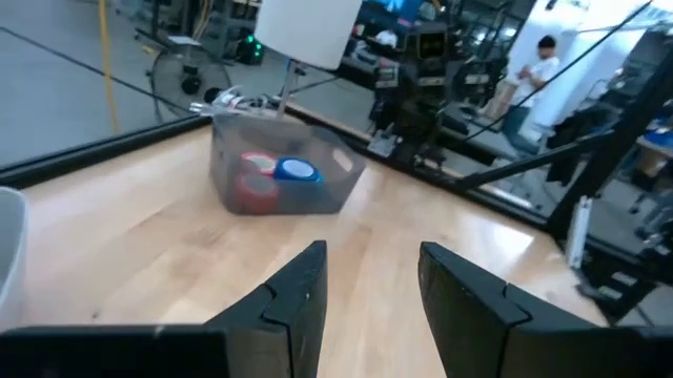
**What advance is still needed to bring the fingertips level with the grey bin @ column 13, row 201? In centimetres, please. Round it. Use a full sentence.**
The gripper's remaining advance to be level with the grey bin @ column 13, row 201 is 11 centimetres.

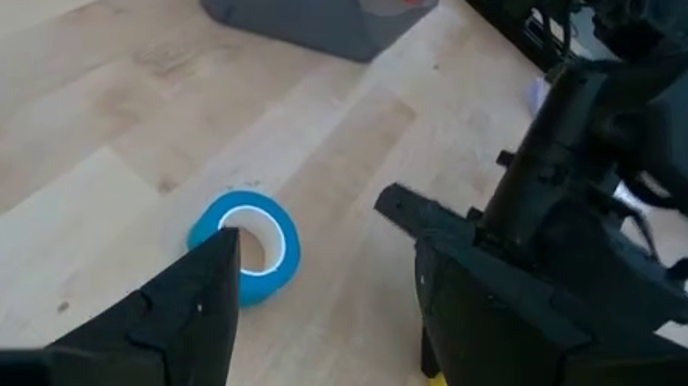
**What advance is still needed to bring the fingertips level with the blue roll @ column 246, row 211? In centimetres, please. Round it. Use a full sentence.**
The gripper's remaining advance to be level with the blue roll @ column 246, row 211 is 17 centimetres.

